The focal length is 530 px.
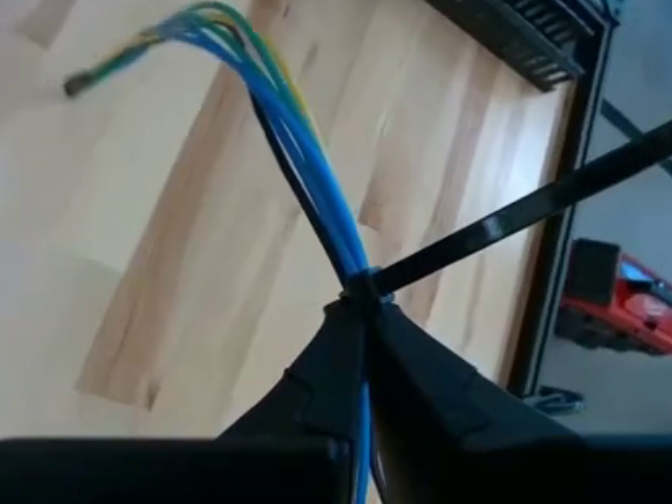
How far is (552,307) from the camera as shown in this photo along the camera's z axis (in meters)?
0.477

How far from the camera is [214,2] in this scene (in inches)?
13.44

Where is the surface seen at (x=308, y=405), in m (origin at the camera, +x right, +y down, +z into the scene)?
(-0.003, 0.019, 0.065)

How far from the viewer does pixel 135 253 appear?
31.4 cm

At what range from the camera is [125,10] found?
321mm

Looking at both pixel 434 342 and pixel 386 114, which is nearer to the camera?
pixel 434 342

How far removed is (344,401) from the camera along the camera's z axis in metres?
0.066

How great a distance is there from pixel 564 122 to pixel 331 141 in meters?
0.274

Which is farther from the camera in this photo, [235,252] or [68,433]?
[235,252]

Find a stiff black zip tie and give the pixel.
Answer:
[574,190]

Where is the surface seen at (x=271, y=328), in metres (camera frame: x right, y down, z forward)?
(-0.044, 0.051, 0.357)

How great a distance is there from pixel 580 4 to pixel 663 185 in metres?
1.766

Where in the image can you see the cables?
(297,148)

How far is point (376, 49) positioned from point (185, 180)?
0.636 ft

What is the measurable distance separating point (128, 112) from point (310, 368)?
28.9 cm

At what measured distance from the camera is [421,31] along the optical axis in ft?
1.453

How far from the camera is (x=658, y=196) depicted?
1959mm

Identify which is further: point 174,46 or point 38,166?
point 174,46

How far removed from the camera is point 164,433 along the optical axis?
0.320 m
